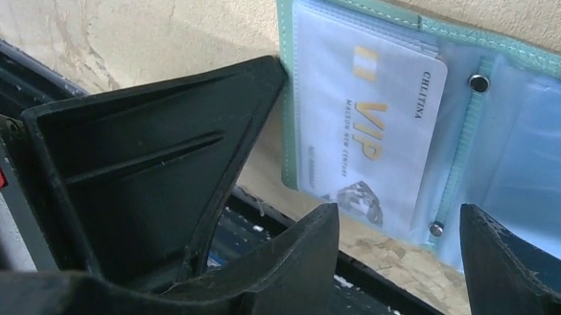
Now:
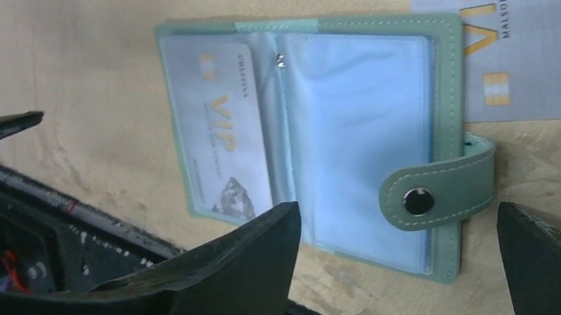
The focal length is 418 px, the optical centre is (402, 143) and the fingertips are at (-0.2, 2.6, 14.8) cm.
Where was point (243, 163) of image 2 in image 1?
[384, 175]
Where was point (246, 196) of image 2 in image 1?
[377, 204]
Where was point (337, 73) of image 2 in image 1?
out of view
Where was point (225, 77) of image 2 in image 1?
[392, 86]
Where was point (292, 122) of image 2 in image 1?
[473, 158]
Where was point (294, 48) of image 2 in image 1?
[516, 87]
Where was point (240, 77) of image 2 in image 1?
[418, 95]
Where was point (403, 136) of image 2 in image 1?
out of view
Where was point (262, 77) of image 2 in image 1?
[449, 102]
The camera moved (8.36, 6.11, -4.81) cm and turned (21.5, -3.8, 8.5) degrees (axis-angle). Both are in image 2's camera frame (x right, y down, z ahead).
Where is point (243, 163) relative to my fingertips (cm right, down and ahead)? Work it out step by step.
Match in image 1: (384, 175)
Lens distortion: small
Without the rotation = (384, 175) rotated by (-21.5, 3.8, -8.5) degrees = (430, 346)
Parallax in x = 430 - 243 = 187 px
Pixels from centre = 430 - 402 = 28 px
Depth = (focal length * move right - pixels from centre * move ahead) / parallax = (418 * 8.36 - 28 * (-4.81)) / 187 = (3494.48 - (-134.68)) / 187 = 3629.16 / 187 = 19.4 cm
Right of the camera = (x - centre x) * depth / focal length = (243 - 402) * 19.4 / 418 = -7.4 cm
Down from the camera = (y - centre y) * depth / focal length = (163 - 143) * 19.4 / 418 = 0.9 cm
From the fingertips = (right, down, depth) - fingertips = (-7.4, 0.9, 19.4) - (-0.2, 2.6, 14.8) = (-7.2, -1.7, 4.6) cm
Between the fingers? no
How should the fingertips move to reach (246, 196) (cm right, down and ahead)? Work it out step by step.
Match in image 1: (377, 204)
Lens distortion: small
Without the rotation = (377, 204) rotated by (-21.5, 3.8, -8.5) degrees = (427, 383)
Parallax in y = 383 - 196 = 187 px
Pixels from centre = 383 - 143 = 240 px
Depth = (focal length * move down - pixels from centre * move ahead) / parallax = (418 * 6.11 - 240 * (-4.81)) / 187 = (2553.98 - (-1154.4)) / 187 = 3708.38 / 187 = 19.8 cm
Right of the camera = (x - centre x) * depth / focal length = (246 - 402) * 19.8 / 418 = -7.4 cm
Down from the camera = (y - centre y) * depth / focal length = (196 - 143) * 19.8 / 418 = 2.5 cm
From the fingertips = (right, down, depth) - fingertips = (-7.4, 2.5, 19.8) - (-0.2, 2.6, 14.8) = (-7.2, -0.1, 5.0) cm
Between the fingers? no
